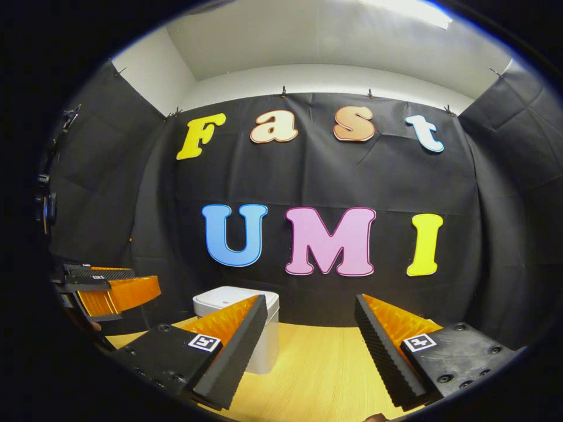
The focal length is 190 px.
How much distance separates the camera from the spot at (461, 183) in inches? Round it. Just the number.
23
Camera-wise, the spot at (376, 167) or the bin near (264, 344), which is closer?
bin near (264, 344)
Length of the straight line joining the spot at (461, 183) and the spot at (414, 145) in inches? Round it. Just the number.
13
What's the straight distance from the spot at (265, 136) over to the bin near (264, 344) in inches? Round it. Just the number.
37
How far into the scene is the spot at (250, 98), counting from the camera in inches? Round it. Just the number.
35
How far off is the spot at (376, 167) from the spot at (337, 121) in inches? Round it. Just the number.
13
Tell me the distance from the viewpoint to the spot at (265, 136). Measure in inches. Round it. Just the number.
33
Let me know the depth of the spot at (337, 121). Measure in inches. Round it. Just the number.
31
